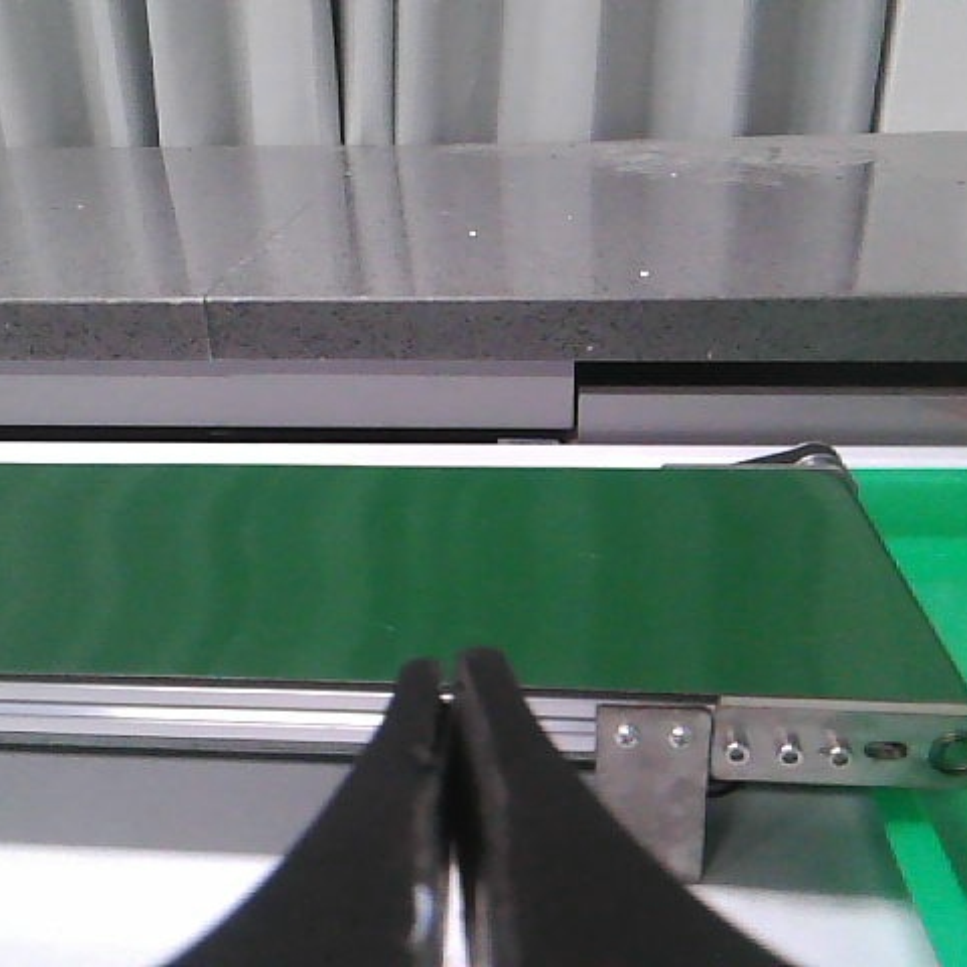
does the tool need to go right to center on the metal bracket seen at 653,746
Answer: yep
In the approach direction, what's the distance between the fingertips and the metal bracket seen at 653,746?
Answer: Something like 0.149m.
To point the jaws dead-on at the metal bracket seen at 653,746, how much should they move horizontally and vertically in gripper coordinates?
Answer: It's 0.058m to the right and 0.112m down in the gripper's frame.
